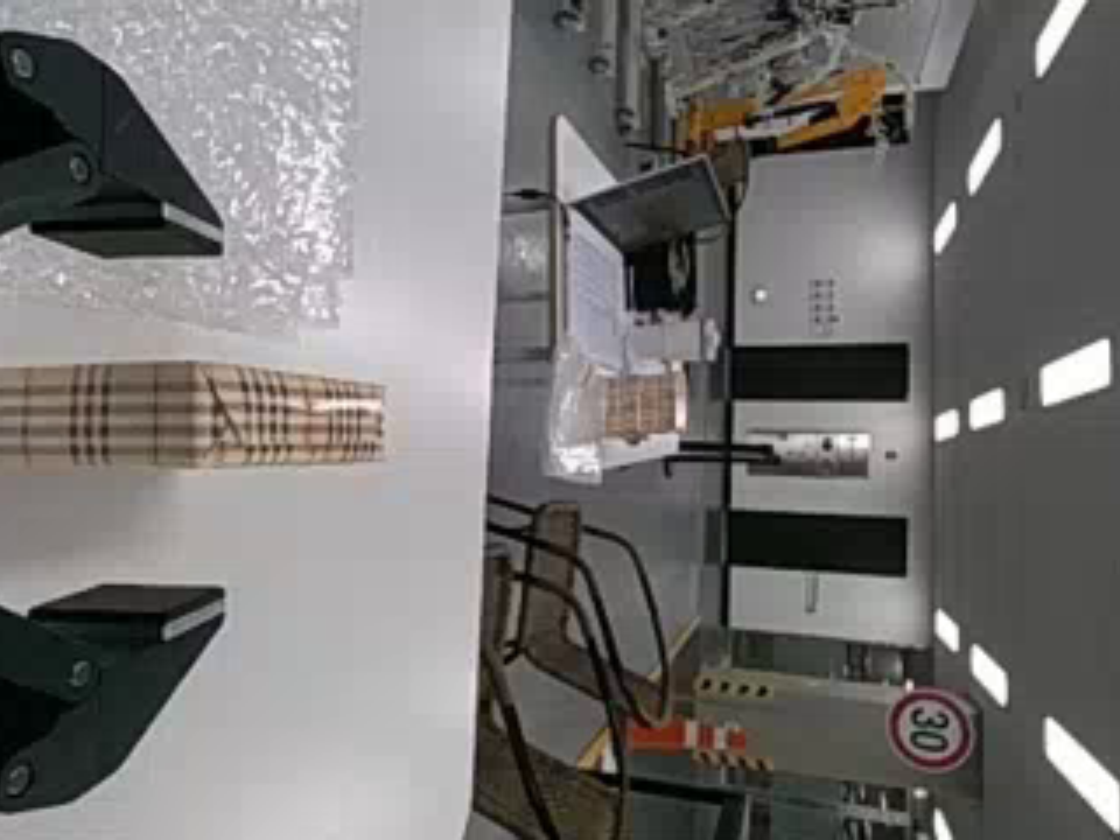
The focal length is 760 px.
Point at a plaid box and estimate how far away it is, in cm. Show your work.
Position in the image: (183, 414)
Edges: (162, 365), (162, 467)
Apparent size = 467 - 365 = 102 px
Real size ≈ 2.9 cm
Distance from the camera = focal length * real size / apparent size = 760 * 2.9 / 102 = 21.6 cm
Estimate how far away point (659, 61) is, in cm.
519.4
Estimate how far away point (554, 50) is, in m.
3.432
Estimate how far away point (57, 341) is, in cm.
29.3
